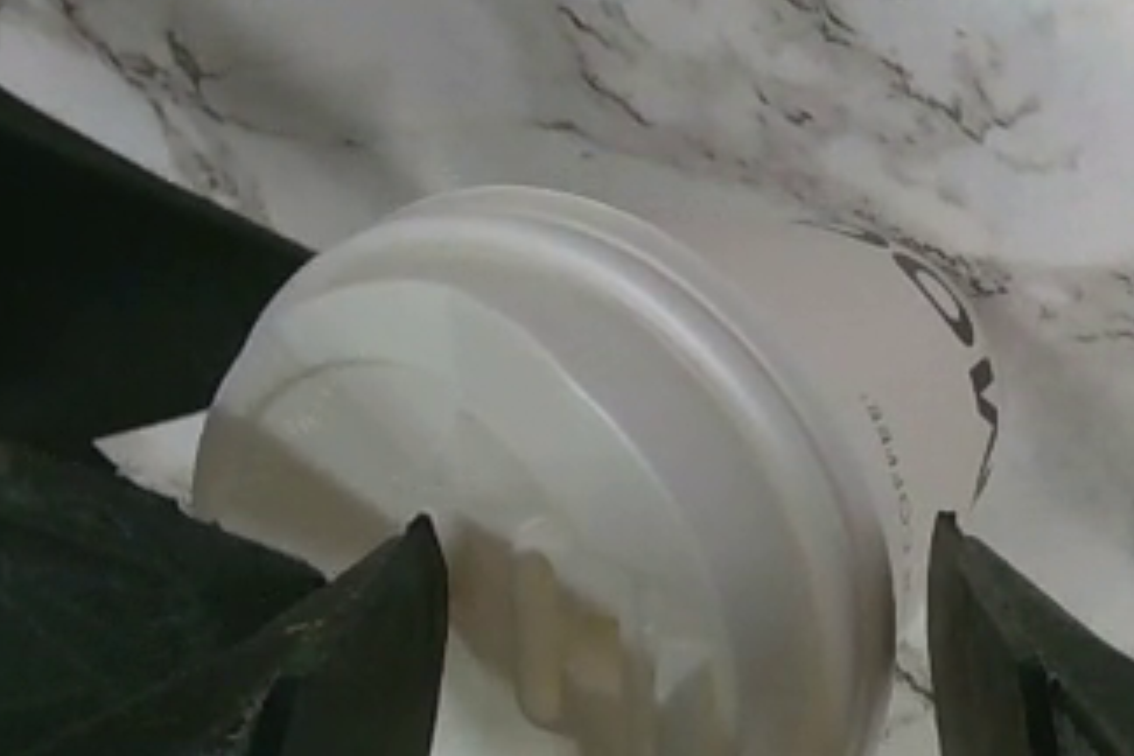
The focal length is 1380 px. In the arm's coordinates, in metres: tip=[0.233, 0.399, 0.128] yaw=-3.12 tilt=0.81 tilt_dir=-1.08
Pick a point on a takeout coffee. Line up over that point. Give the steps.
Takeout coffee: pixel (568, 593)
Going straight down, the gripper lands at: (681, 567)
Error right in the picture ≈ -0.007 m
Error up in the picture ≈ 0.000 m
Picture right, in the arm's axes = (cos(yaw), sin(yaw)) = (cos(-3.12), sin(-3.12)) = (-1.000, -0.022)
Picture up, in the arm's axes = (-sin(yaw), cos(yaw)) = (0.022, -1.000)
Move = error right * picture right + error up * picture up = -0.007 * (-1.000, -0.022) + 0.000 * (0.022, -1.000) = (0.007, 0.000) m
Goal = tip + move = (0.233, 0.399) + (0.007, 0.000) = (0.240, 0.399) m
Length of the move = sqrt(0.007^2 + 0.000^2) = 0.007 m
Lined up before moving (within 0.02 m)? 0.007 < 0.02, so yes
